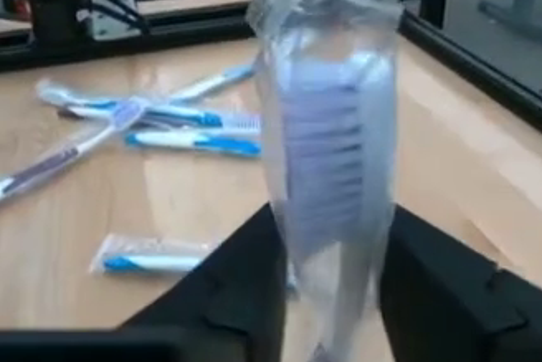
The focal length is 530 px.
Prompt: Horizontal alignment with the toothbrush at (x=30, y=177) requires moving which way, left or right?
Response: left

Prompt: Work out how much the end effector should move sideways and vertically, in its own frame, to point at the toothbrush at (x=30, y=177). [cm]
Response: left by 18.3, then down by 10.6

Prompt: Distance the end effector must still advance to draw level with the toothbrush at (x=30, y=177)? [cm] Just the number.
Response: 23.8

